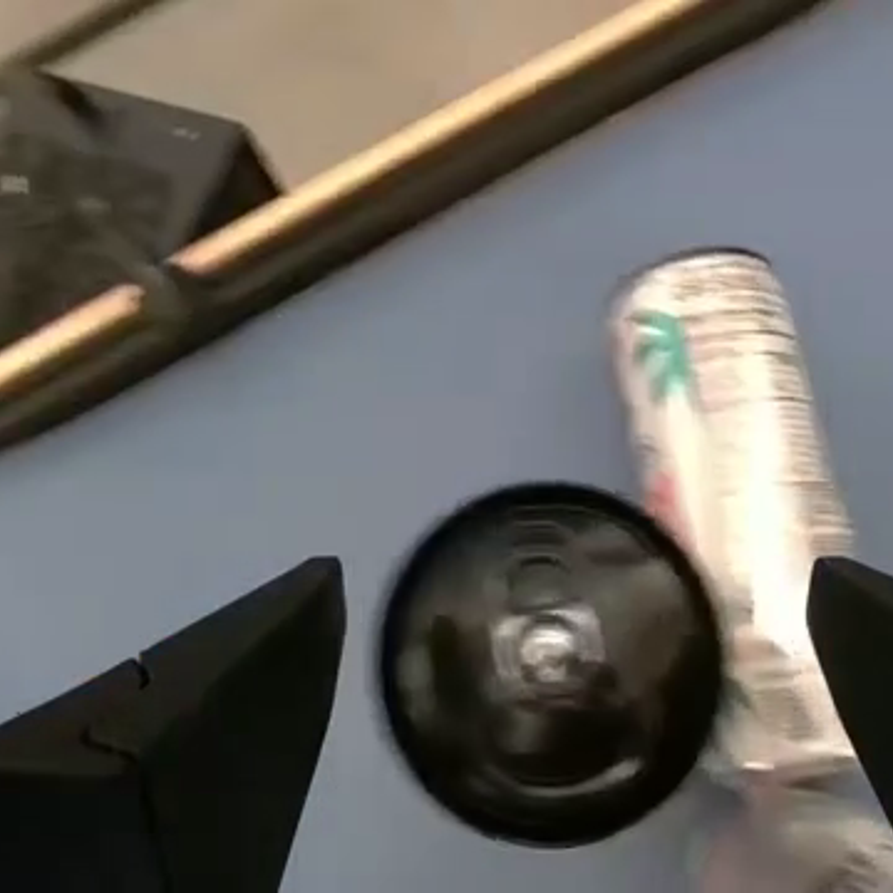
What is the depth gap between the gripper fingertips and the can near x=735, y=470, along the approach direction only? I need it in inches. roughly 4.7 inches
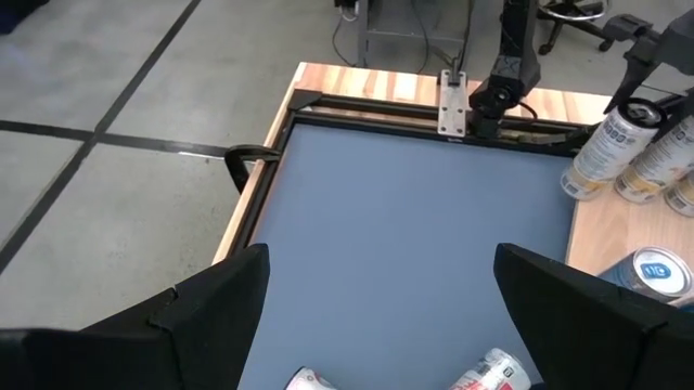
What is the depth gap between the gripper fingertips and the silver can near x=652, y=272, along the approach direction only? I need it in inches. roughly 7.7 inches
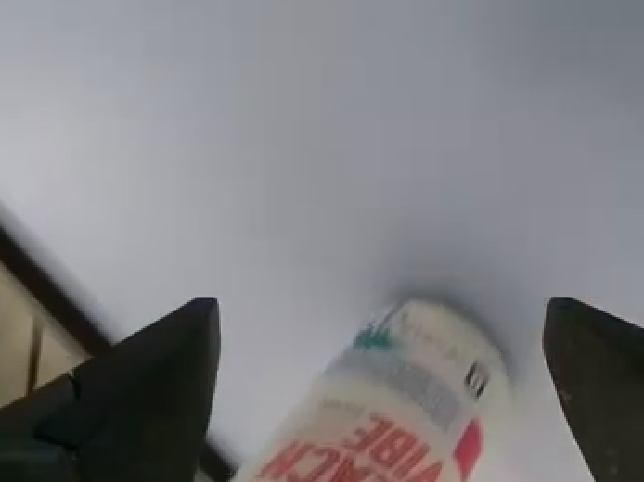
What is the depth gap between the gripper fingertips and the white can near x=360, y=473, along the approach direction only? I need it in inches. roughly 1.2 inches
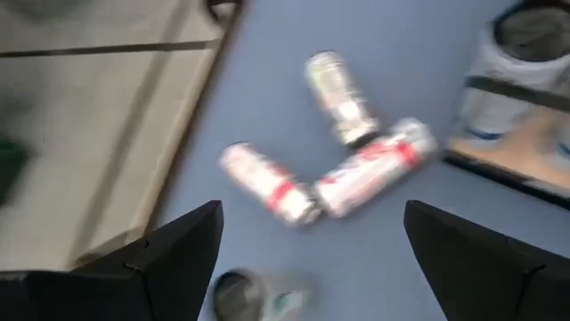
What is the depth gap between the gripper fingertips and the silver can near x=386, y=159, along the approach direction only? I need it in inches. roughly 9.0 inches
